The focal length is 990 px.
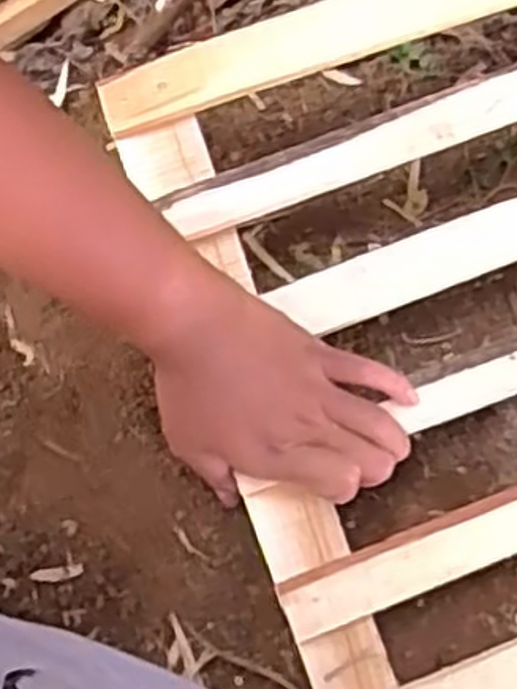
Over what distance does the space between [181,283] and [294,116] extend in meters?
0.31

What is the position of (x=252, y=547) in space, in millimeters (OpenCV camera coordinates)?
(-5, 127, 630)

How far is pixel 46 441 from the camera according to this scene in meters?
0.65

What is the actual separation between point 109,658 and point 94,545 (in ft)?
0.72

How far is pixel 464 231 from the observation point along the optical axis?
2.057ft

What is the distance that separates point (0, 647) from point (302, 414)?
223 millimetres

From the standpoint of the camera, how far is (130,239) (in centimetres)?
46.2

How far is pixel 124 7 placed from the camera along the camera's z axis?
3.029 feet

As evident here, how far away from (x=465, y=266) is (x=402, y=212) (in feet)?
0.31

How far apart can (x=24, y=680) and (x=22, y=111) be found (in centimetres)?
22.5

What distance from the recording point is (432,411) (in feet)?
1.98

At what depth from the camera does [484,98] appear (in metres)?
0.64

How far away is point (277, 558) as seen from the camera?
601mm

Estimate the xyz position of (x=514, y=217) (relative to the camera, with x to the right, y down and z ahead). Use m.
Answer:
(0.162, -0.082, 0.629)

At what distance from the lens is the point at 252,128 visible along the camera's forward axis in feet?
2.49

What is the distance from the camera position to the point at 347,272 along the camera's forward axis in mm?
619

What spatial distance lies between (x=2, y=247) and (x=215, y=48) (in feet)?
0.96

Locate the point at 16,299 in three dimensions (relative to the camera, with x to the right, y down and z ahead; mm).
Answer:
(-175, -33, 705)
